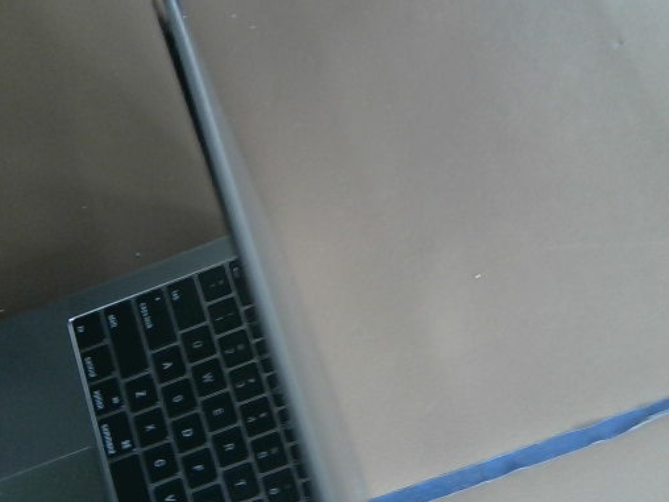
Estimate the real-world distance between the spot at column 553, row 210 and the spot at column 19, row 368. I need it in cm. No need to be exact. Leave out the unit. 31
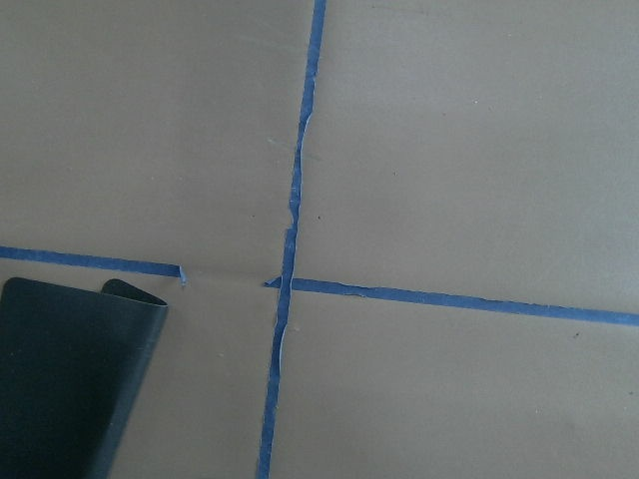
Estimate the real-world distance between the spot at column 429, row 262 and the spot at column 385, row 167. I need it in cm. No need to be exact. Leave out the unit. 9
